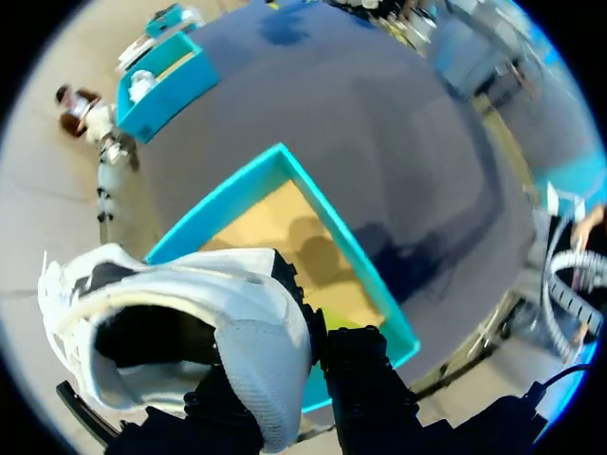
[request] Pixel column 391, row 137 is how far from the camera, in mm? A rough figure will do. Don't use digits.
[reply] three hundred eighty-eight millimetres
[request] Which has the larger distance to the camera, pixel column 366, row 277 or pixel column 197, row 135?
[reply] pixel column 197, row 135
[request] Estimate the camera's range to pixel column 229, row 132. Use mm. A rough figure will do. Don't use digits.
[reply] four hundred nineteen millimetres
[request] How far is pixel column 366, row 277 to pixel column 433, row 374, in mm? A rough figure will do. Don't use digits.
[reply] one thousand six hundred thirty-four millimetres
